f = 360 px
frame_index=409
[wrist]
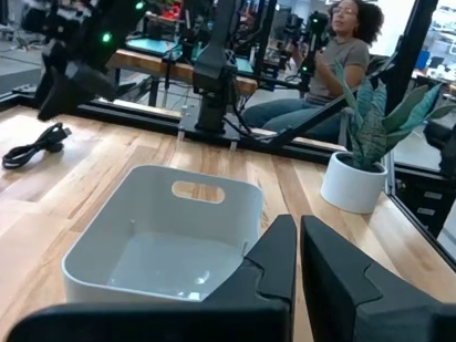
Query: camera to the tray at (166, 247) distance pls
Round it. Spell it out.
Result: Forty centimetres
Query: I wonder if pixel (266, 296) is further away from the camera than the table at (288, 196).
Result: Nope
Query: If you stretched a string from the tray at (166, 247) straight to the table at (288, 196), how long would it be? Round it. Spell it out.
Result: Twenty-five centimetres
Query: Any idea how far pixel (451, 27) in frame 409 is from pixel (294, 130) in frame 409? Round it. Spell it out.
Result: Four hundred nine centimetres
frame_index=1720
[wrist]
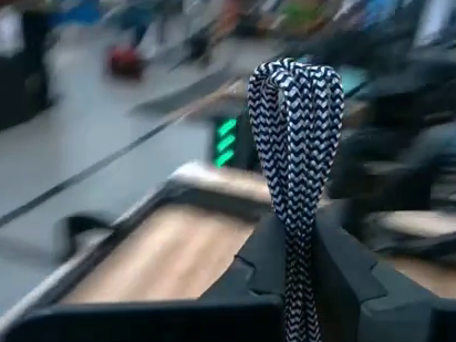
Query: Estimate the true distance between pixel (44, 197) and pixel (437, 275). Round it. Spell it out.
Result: Two hundred twenty-five centimetres
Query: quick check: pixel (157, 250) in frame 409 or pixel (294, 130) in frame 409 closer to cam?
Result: Pixel (157, 250) in frame 409
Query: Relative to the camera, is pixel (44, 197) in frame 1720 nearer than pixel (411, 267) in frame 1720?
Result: Nope
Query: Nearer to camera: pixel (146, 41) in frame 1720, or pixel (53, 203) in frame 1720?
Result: Pixel (53, 203) in frame 1720
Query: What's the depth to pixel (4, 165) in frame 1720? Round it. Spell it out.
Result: Two hundred sixty-one centimetres
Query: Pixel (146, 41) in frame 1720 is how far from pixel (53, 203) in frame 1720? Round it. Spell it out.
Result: Three hundred twenty-two centimetres
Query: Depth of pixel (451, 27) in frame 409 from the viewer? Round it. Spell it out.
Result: Three hundred seventy-one centimetres
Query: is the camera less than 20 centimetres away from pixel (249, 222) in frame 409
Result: Nope
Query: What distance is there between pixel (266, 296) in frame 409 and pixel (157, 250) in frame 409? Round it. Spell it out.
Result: Thirty-five centimetres
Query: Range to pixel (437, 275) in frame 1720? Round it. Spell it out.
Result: Fifty-five centimetres
